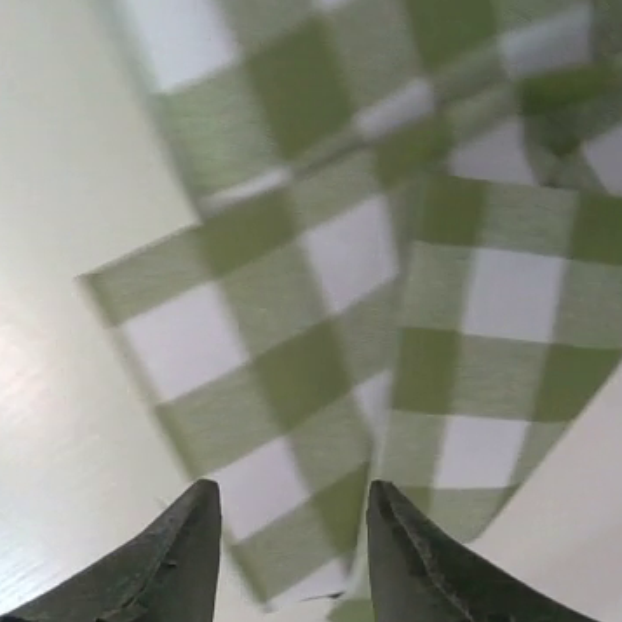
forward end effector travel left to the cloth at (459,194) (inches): 3.3
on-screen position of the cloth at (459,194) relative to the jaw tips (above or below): above
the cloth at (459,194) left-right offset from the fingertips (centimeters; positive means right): +4.6
